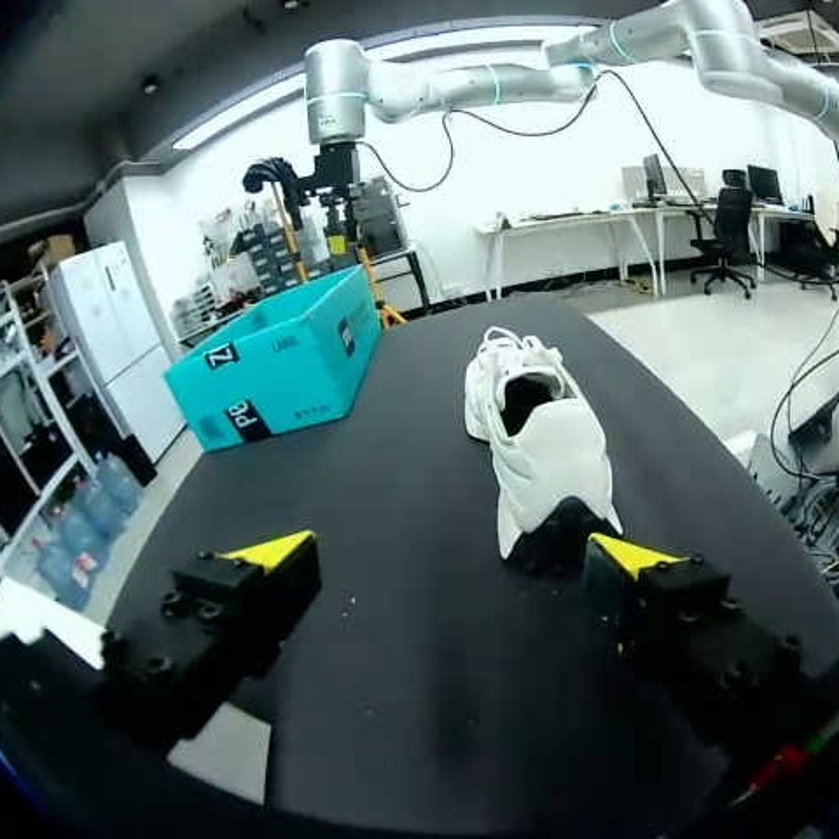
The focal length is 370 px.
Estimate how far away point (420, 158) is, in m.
2.608
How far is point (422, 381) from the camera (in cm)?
54.4
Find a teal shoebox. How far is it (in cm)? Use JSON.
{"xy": [282, 371], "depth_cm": 46.4}
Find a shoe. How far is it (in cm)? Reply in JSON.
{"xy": [530, 423], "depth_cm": 20.4}
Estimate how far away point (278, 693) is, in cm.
18.7
